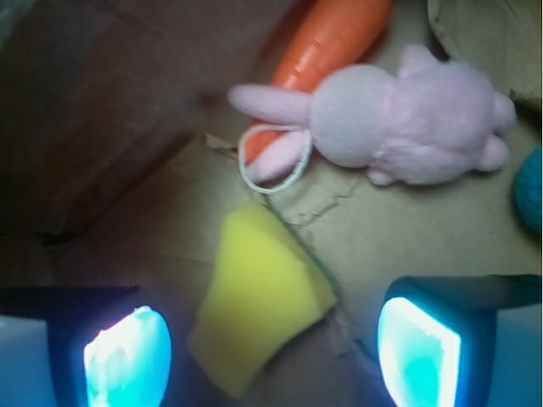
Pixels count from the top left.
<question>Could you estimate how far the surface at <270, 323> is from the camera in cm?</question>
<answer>8.6 cm</answer>
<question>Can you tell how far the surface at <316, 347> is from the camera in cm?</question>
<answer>10.8 cm</answer>
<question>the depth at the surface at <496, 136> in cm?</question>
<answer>9.7 cm</answer>
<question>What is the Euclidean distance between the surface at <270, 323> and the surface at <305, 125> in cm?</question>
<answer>7.1 cm</answer>
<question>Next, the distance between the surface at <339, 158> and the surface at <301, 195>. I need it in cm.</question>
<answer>2.3 cm</answer>
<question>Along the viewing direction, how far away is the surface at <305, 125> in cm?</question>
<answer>10.5 cm</answer>
